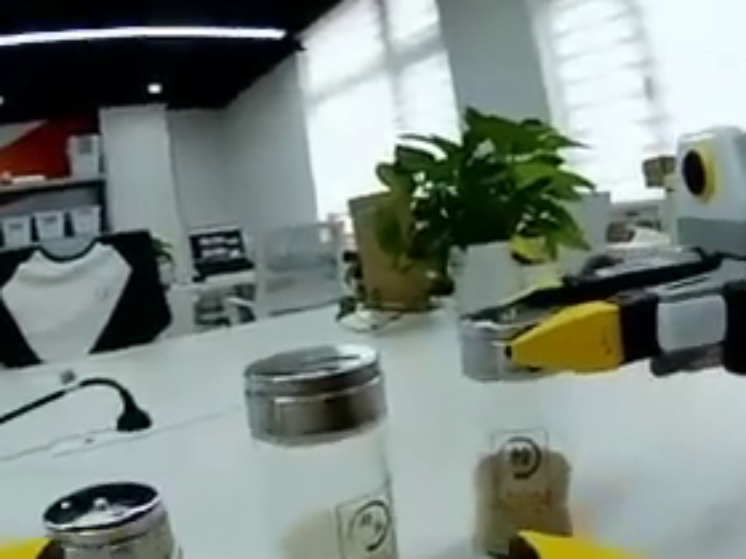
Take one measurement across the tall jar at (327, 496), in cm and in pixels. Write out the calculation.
Actual span ≈ 4.8 cm
Opposite edges: (268, 505), (390, 488)
Apparent span = √((390 - 268)² + (505 - 488)²) = 123 px
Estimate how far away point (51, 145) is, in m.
4.979
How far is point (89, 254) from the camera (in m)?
1.264
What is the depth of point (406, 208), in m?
1.041
